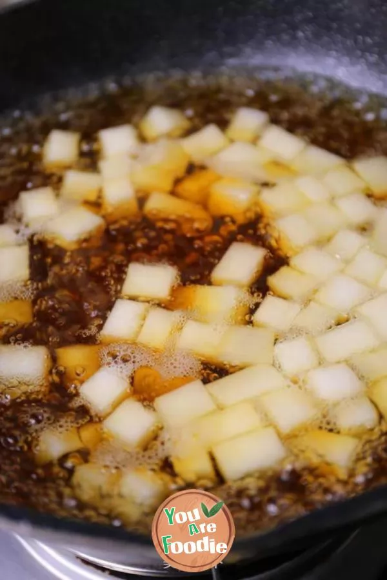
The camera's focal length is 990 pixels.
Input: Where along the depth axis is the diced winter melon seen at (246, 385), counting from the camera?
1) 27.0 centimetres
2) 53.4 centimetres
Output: 1)
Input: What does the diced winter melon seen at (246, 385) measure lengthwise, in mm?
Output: 20 millimetres.
